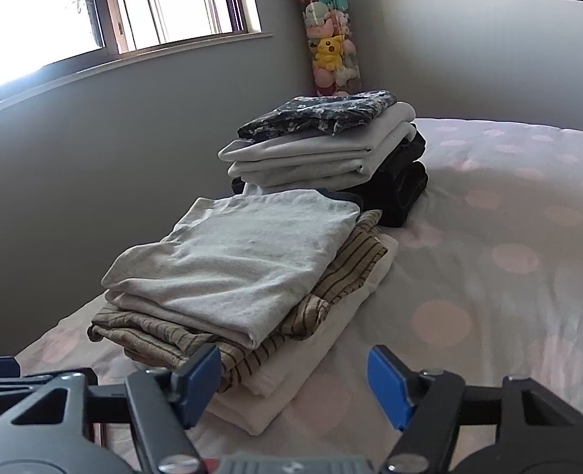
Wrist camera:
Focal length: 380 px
The range from the camera to the point at (62, 113) is 1163 millimetres.
Measured from the camera, the point at (366, 15) sits behind the olive striped garment near (344, 274) by 1570 millimetres.
The distance from the camera to the point at (301, 256) is 402 millimetres.
Along the camera's viewing axis, the point at (518, 93) is 1672 millimetres out.
Between the point at (153, 319) and the olive striped garment near (344, 274), the distance is 206 millimetres.
The 3D distance between the point at (228, 414) and the point at (366, 15) comes to 2262 millimetres.
